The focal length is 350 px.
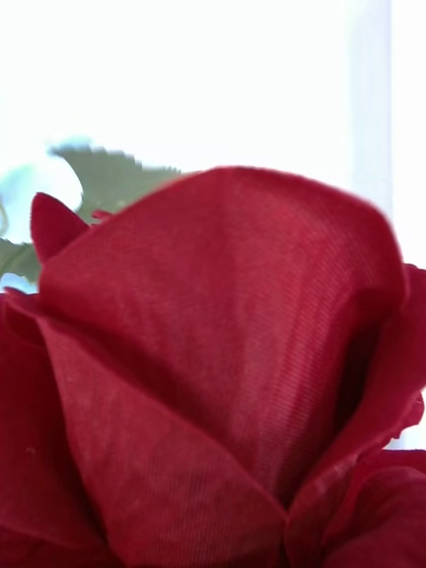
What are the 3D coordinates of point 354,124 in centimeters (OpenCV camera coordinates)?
(7.1, -7.8, 16.9)

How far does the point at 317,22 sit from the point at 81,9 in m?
0.111

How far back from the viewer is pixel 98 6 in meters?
0.163

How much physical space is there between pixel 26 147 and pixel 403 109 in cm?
19.0

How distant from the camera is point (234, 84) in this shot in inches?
6.60

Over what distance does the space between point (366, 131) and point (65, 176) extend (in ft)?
0.505

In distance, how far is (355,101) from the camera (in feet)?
0.545

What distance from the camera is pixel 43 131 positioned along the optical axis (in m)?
0.178

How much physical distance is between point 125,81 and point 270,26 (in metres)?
0.073

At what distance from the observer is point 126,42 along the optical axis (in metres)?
0.166

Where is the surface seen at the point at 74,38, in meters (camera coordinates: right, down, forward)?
(-0.065, -0.119, 0.167)

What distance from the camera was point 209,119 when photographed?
0.172m

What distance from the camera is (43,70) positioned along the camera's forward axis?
0.560 feet

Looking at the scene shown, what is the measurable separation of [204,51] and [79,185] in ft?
0.297

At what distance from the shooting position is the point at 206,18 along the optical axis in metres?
0.161

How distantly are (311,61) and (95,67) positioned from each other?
0.341 feet

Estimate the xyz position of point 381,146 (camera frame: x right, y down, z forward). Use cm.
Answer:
(8.5, -6.8, 17.0)

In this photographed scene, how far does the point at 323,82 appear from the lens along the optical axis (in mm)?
165
